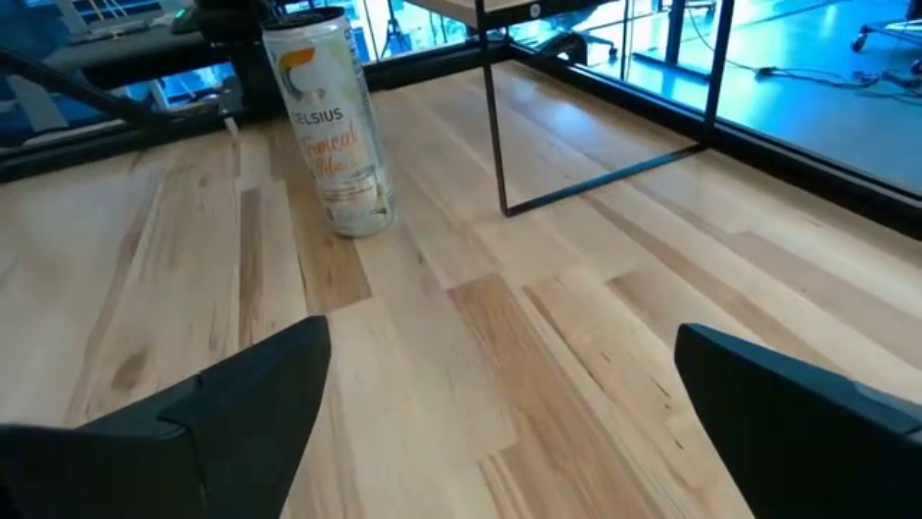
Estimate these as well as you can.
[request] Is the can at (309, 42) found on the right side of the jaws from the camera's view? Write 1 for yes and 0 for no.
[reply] 0
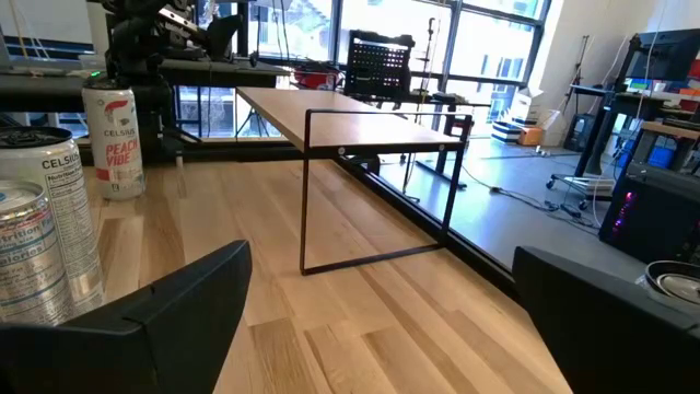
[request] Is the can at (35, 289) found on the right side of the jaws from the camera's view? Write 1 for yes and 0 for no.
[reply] 0
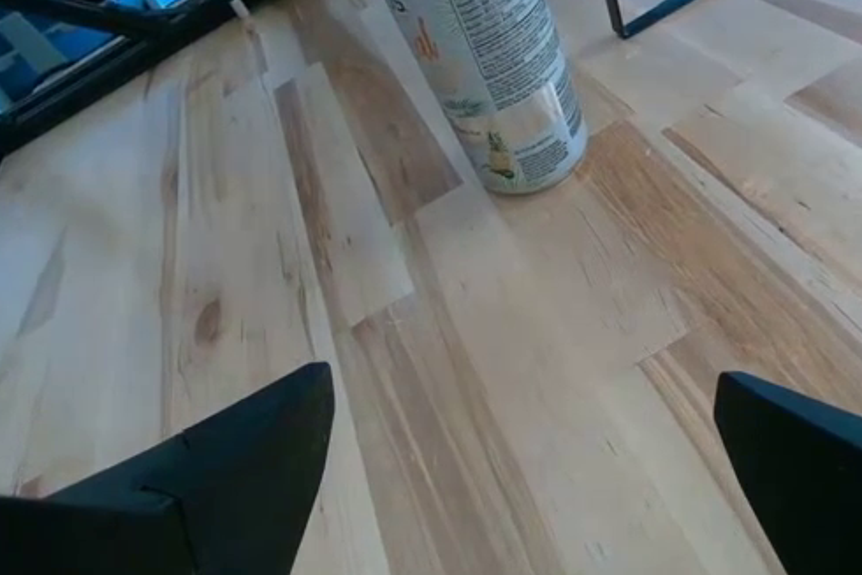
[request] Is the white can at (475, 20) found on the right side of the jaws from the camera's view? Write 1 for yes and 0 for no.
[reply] 0
